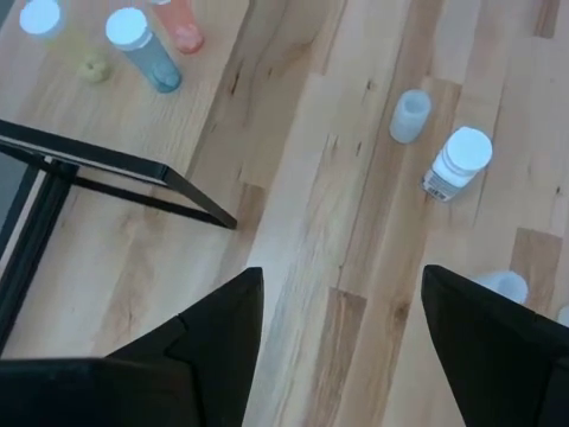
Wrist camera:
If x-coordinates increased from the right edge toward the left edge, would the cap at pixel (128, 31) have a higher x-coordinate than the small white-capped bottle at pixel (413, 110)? yes
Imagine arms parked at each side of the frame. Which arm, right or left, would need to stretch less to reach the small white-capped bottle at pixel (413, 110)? right
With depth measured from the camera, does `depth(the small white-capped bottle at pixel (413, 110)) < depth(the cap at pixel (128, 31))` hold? no
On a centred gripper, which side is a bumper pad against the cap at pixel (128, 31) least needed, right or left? right
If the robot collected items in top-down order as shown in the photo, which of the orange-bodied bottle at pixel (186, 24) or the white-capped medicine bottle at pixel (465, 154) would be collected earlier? the orange-bodied bottle
